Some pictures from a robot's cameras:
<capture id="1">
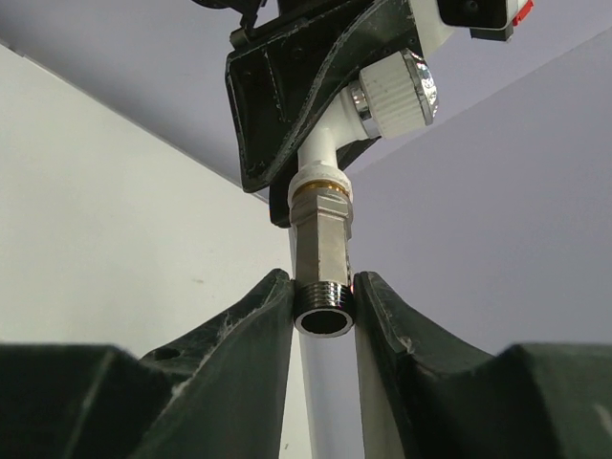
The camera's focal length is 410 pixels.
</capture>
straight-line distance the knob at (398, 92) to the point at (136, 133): 26.6 in
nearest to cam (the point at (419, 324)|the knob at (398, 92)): the point at (419, 324)
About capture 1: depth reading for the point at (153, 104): 30.8 in
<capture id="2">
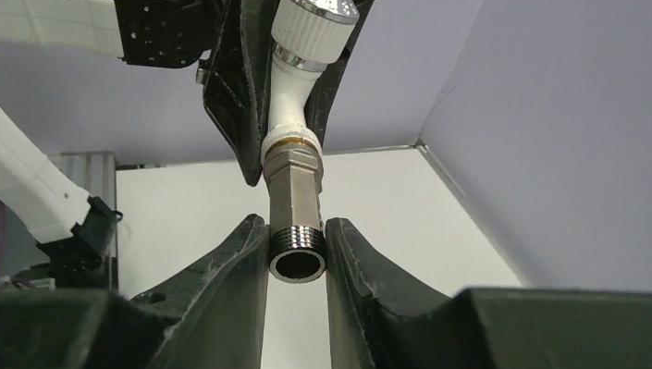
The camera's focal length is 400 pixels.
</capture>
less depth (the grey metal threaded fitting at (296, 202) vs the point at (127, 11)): the grey metal threaded fitting at (296, 202)
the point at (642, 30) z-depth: 22.7 in
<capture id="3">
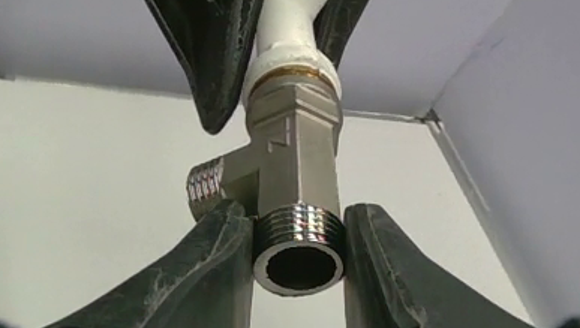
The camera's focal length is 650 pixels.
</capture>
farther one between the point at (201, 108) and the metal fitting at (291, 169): the point at (201, 108)
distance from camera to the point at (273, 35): 7.5 in
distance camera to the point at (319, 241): 5.4 in
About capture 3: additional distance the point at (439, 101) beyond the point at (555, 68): 8.2 in
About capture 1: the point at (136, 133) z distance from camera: 29.8 in
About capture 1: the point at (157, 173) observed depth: 29.6 in
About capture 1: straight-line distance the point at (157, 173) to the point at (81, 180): 5.8 in
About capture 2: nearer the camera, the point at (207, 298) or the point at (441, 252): the point at (207, 298)
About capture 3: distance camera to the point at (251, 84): 7.1 in
